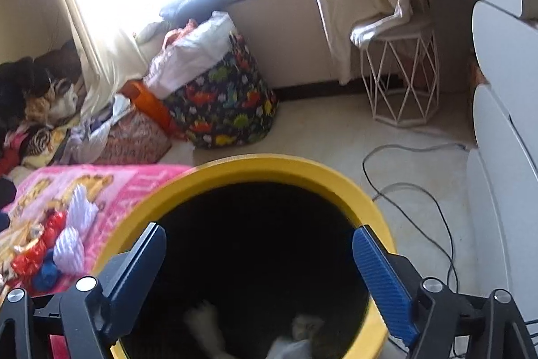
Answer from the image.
Hey, can you tell me if the dinosaur-print fabric basket @ (228, 105) is narrower than 1100 mm?
Yes.
Okay, so there's the dinosaur-print fabric basket @ (228, 105). Is the yellow bin @ (260, 231) farther from the camera than that, or closer?
closer
For moving the yellow bin @ (260, 231) to the dinosaur-print fabric basket @ (228, 105), state the direction in the image: up or down.
up
